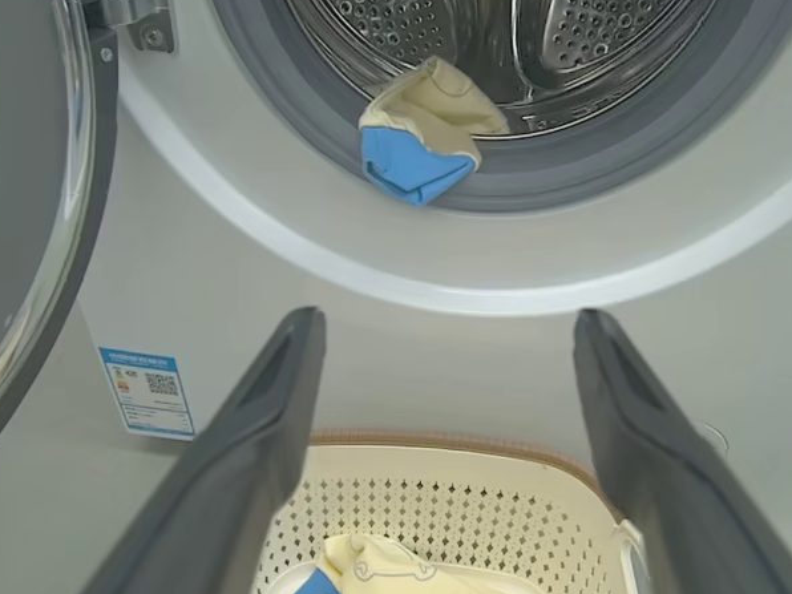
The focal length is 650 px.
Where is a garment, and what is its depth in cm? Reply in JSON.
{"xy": [428, 134], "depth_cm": 41.6}
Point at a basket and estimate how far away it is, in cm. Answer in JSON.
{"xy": [529, 512], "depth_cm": 49.0}
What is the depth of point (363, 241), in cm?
45.3
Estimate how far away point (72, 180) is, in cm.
23.4
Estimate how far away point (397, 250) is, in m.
0.455
